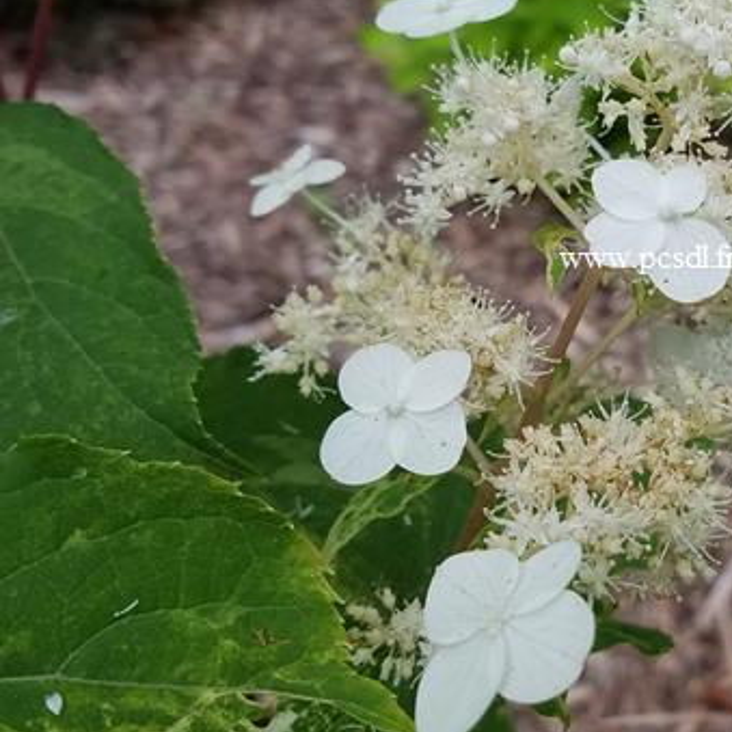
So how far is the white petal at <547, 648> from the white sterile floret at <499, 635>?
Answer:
It comes to 1 cm.
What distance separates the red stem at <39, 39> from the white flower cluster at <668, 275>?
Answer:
roughly 22 cm
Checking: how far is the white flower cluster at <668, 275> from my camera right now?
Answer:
Approximately 36 cm.
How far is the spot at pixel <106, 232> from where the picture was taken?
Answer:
44 cm or so.
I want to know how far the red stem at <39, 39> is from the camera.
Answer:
52 cm or so.
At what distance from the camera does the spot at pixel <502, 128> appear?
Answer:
Somewhere near 39 cm.
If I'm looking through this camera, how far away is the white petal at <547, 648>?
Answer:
The white petal at <547, 648> sits about 35 cm away.
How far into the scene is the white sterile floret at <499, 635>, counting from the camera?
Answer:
Depth: 36 cm.
